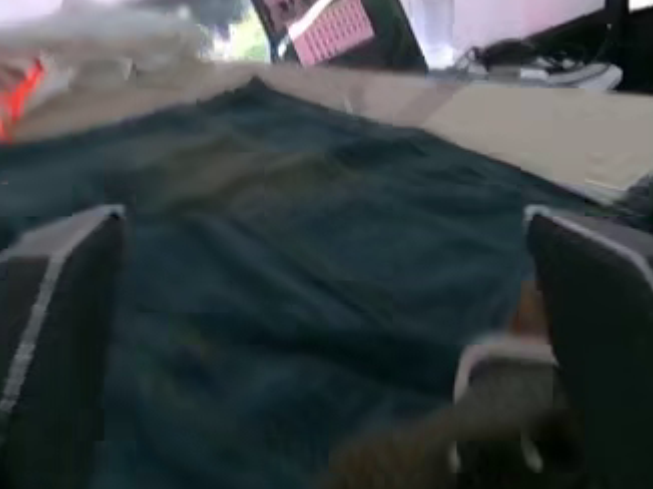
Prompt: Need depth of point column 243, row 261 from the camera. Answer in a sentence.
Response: From where the picture was taken, point column 243, row 261 is about 0.357 m away.

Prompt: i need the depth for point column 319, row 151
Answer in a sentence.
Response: The camera is separated from point column 319, row 151 by 0.500 m.

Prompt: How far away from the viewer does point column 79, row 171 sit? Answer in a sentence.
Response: Point column 79, row 171 appears at a camera distance of 0.455 m.

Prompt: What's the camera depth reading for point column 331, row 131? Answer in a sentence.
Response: The range from the camera to point column 331, row 131 is 0.548 m.

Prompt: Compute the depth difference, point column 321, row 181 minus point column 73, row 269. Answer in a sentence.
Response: Along the depth axis, point column 321, row 181 lies beyond point column 73, row 269 by 0.376 m.

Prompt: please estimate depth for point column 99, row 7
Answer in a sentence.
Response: In camera coordinates, point column 99, row 7 has a depth of 0.712 m.

